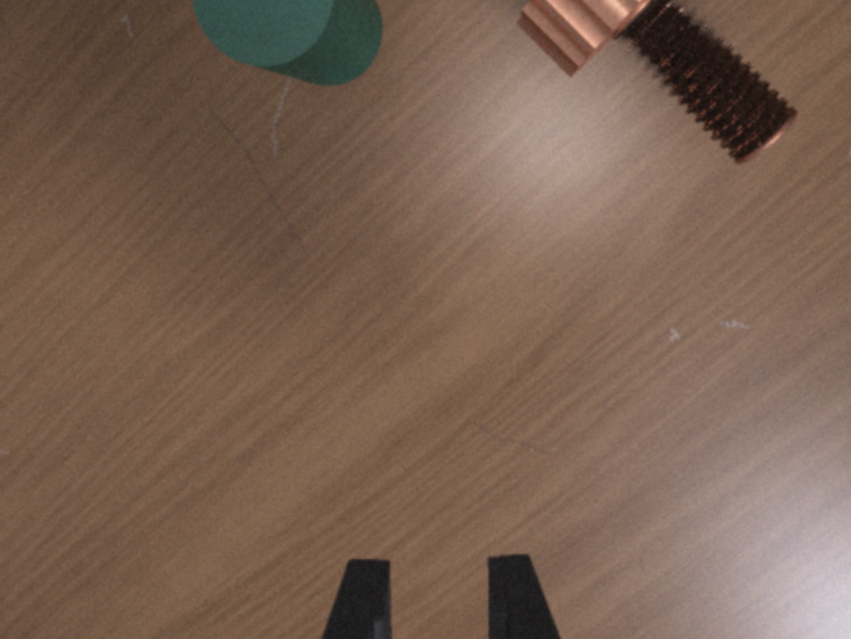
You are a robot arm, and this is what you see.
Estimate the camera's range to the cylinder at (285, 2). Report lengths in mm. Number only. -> 128
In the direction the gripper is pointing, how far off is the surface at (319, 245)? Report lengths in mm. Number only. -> 58
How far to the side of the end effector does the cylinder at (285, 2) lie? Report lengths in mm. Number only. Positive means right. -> -28
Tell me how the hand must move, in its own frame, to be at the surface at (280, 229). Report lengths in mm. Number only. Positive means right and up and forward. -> (-40, 67, 59)
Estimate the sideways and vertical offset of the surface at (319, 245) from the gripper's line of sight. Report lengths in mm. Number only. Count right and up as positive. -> (-30, 63)
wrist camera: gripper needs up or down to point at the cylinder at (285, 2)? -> up
